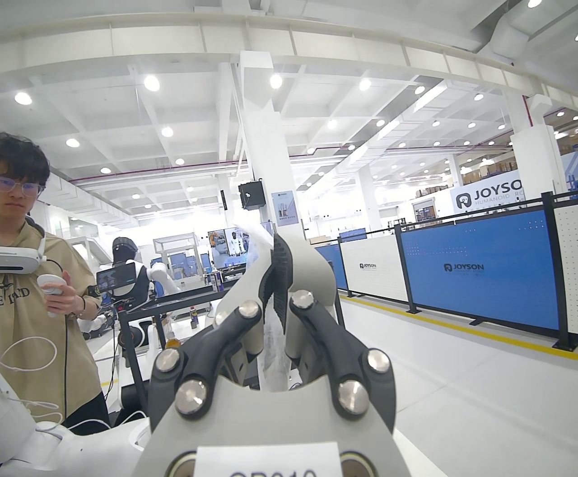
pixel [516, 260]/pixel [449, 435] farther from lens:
pixel [516, 260]
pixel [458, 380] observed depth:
1.48 m
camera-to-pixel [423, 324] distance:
2.34 m
